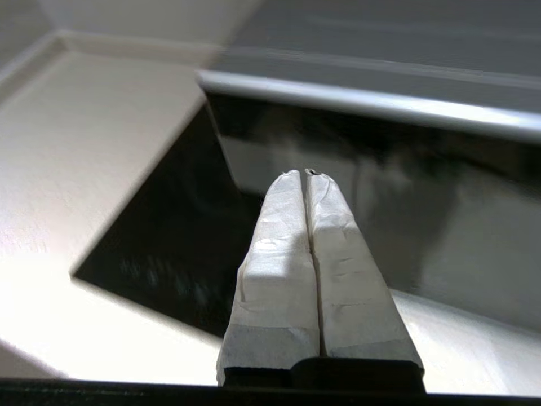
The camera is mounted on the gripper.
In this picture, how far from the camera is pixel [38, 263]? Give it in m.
0.522
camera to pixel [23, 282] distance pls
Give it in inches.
19.9
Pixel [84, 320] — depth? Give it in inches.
18.0
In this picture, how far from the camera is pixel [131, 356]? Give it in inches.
16.6
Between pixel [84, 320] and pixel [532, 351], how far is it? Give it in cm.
51.0
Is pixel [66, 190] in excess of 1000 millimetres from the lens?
No.
